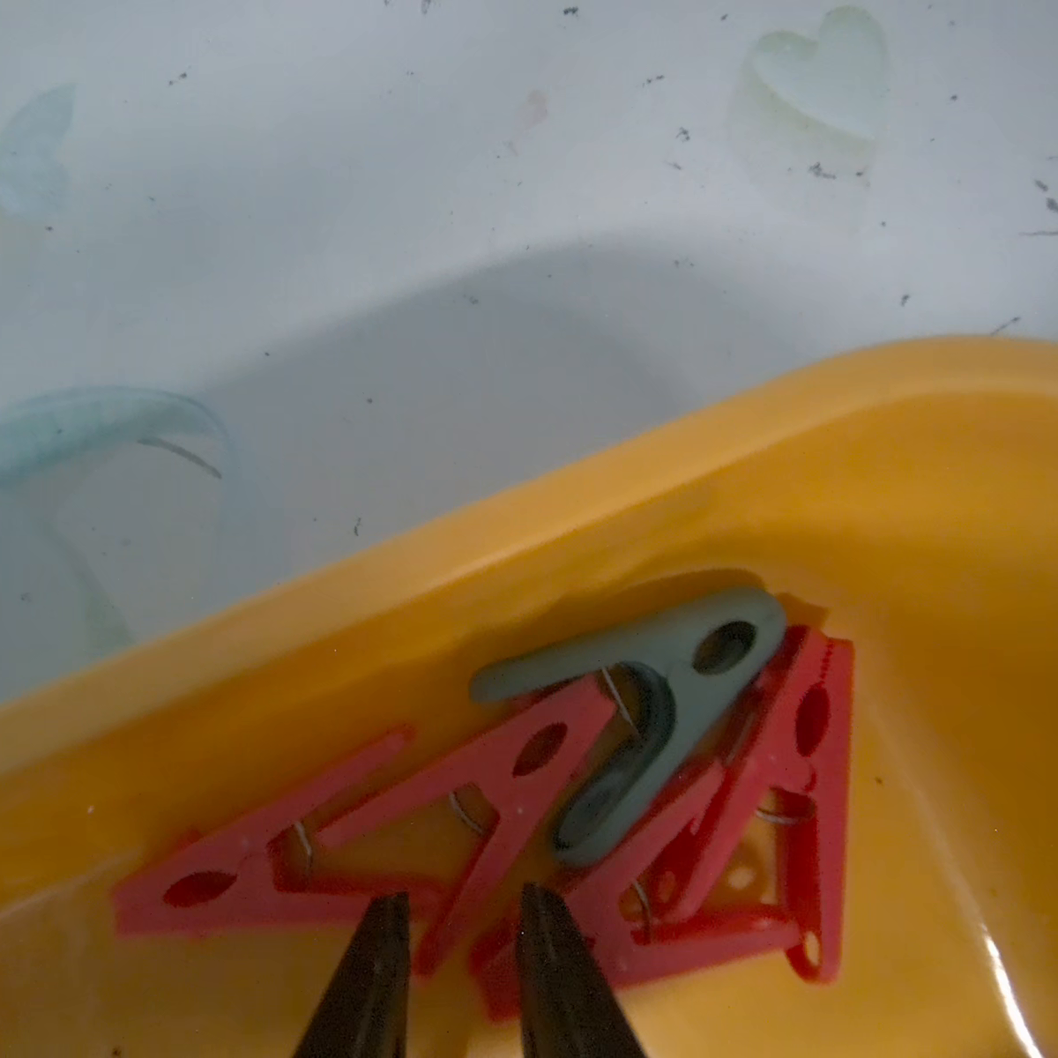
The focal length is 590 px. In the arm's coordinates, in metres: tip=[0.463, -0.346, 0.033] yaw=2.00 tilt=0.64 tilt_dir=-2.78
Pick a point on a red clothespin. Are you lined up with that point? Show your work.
Red clothespin: pixel (525, 758)
Spot straight below the gripper: (462, 880)
Gap right in the picture: about 0.011 m
Gap up in the picture: about 0.019 m
Picture right, in the arm's axes = (cos(yaw), sin(yaw)) = (cos(2.00), sin(2.00)) = (-0.416, 0.909)
Picture up, in the arm's axes = (-sin(yaw), cos(yaw)) = (-0.909, -0.416)
Move = gap right * picture right + gap up * picture up = 0.011 * (-0.416, 0.909) + 0.019 * (-0.909, -0.416) = (-0.022, 0.002) m
Goal = tip + move = (0.463, -0.346) + (-0.022, 0.002) = (0.441, -0.344) m
Length of the move = sqrt((-0.022)^2 + 0.002^2) = 0.022 m
Lined up (within 0.02 m)? 0.022 >= 0.02, so no
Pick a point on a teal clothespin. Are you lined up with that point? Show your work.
Teal clothespin: pixel (696, 651)
Spot straight below the gripper: (462, 880)
Gap right in the picture: about 0.040 m
Gap up in the picture: about 0.037 m
Picture right, in the arm's axes = (cos(yaw), sin(yaw)) = (cos(2.00), sin(2.00)) = (-0.416, 0.909)
Picture up, in the arm's axes = (-sin(yaw), cos(yaw)) = (-0.909, -0.416)
Move = gap right * picture right + gap up * picture up = 0.040 * (-0.416, 0.909) + 0.037 * (-0.909, -0.416) = (-0.050, 0.021) m
Goal = tip + move = (0.463, -0.346) + (-0.050, 0.021) = (0.413, -0.325) m
Length of the move = sqrt((-0.050)^2 + 0.021^2) = 0.054 m
Lined up (within 0.02 m)? 0.054 >= 0.02, so no
